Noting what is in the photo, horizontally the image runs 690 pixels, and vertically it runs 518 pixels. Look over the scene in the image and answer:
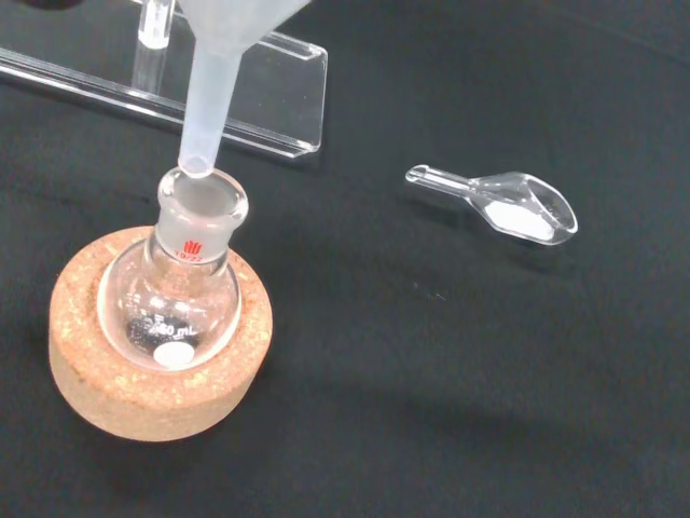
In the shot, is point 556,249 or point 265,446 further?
point 556,249

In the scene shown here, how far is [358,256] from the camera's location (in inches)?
13.05

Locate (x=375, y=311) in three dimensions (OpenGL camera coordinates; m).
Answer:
(0.013, -0.025, -0.314)

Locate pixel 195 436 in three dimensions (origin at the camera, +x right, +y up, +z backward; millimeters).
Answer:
(-57, -66, -247)

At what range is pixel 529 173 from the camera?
0.43 m

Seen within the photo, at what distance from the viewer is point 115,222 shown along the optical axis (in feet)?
0.95

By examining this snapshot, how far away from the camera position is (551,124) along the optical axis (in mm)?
476

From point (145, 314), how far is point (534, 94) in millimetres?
372

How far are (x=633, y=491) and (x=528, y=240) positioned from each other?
14.5 centimetres

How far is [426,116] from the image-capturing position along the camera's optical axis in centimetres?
42.7

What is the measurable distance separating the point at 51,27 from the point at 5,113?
0.07m

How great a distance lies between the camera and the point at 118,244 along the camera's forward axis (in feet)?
0.81

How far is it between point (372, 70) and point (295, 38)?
5.3 cm

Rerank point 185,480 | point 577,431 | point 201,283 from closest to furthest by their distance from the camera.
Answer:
point 201,283, point 185,480, point 577,431

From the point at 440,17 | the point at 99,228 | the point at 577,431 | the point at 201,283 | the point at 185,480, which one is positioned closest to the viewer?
the point at 201,283

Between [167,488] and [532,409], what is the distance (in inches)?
6.70

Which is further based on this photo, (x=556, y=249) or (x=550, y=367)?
(x=556, y=249)

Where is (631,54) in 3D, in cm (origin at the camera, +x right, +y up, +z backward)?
(25.5, 18.5, -59.9)

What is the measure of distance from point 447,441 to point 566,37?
42.0 cm

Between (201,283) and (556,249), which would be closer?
(201,283)

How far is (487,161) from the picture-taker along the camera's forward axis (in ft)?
1.38

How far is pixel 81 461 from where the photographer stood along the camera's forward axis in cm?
22.8

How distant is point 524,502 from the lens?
0.924ft
